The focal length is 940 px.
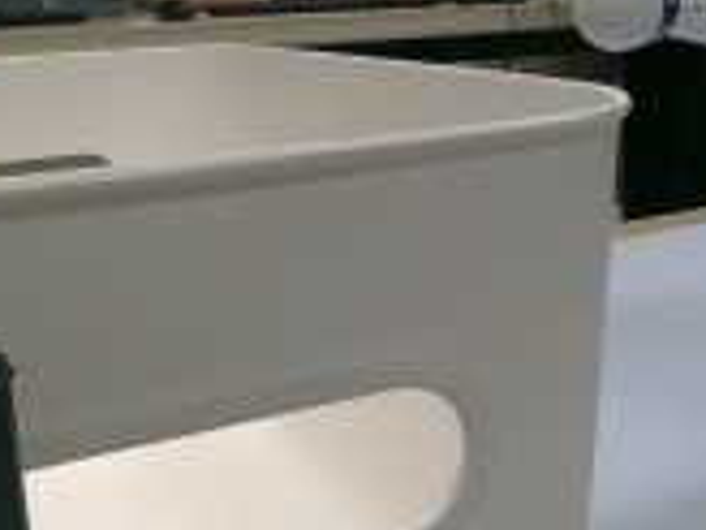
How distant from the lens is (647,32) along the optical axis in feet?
0.862

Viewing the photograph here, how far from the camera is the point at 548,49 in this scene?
5.222 ft

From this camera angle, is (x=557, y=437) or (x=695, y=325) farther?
(x=695, y=325)

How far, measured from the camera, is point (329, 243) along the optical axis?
128mm

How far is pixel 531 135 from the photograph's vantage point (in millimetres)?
140

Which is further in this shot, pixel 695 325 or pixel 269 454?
pixel 695 325

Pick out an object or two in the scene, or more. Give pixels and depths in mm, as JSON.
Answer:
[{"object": "bin", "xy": [165, 346], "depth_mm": 121}]

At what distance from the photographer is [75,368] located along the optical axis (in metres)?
0.117

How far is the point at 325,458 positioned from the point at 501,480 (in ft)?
0.554

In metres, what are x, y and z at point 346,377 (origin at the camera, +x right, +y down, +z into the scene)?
(-0.001, 0.016, 0.134)

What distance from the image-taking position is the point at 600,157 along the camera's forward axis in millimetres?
152

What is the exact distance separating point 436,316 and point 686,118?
1.572m

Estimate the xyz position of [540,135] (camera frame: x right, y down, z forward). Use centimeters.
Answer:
(2.8, -1.9, 14.1)

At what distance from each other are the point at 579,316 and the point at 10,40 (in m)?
1.374

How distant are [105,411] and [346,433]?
195 mm

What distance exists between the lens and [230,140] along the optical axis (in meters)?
0.353

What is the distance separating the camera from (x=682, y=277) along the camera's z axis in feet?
1.785

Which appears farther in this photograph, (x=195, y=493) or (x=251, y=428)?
(x=251, y=428)
